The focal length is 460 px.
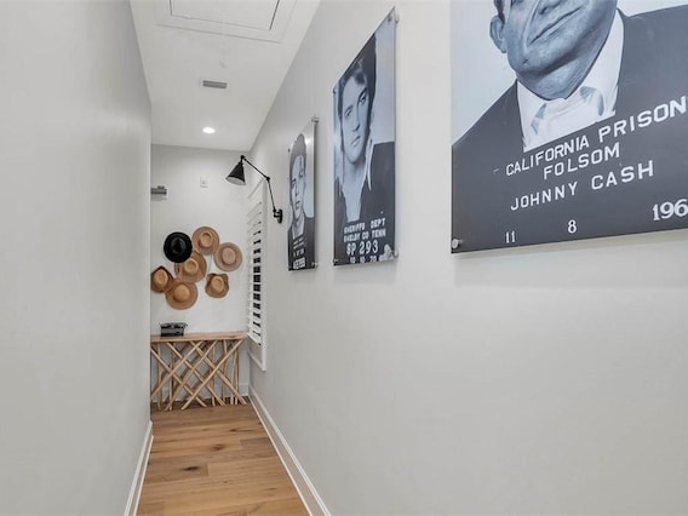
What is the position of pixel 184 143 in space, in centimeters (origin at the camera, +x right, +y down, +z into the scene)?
(-165, -119, 477)

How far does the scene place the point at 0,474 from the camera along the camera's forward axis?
77 cm

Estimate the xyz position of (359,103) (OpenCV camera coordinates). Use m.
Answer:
(0.06, -0.60, 1.80)

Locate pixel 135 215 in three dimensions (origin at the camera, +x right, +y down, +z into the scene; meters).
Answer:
(-1.18, -0.24, 2.60)

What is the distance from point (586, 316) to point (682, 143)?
0.31m

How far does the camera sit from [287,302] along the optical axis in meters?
3.11

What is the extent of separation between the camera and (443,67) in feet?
4.03

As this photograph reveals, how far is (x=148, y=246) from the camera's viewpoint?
3436 mm

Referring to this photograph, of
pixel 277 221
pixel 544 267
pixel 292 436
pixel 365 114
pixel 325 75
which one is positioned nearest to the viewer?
pixel 544 267

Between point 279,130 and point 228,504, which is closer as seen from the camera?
point 228,504

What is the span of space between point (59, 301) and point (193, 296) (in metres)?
3.73

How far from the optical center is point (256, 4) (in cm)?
239

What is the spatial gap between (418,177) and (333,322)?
988 mm

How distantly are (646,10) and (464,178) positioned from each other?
1.61 feet

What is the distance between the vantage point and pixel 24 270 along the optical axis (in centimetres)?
88

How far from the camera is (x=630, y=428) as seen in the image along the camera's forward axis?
2.32ft

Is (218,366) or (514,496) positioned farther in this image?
(218,366)

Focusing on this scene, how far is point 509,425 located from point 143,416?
2874 millimetres

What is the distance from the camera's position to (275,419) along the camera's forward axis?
3.48 m

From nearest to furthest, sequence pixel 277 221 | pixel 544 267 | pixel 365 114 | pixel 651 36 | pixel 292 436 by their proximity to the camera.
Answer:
pixel 651 36
pixel 544 267
pixel 365 114
pixel 292 436
pixel 277 221

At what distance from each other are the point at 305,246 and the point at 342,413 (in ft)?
3.14

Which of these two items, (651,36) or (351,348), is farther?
(351,348)

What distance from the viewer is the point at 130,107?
2.43m
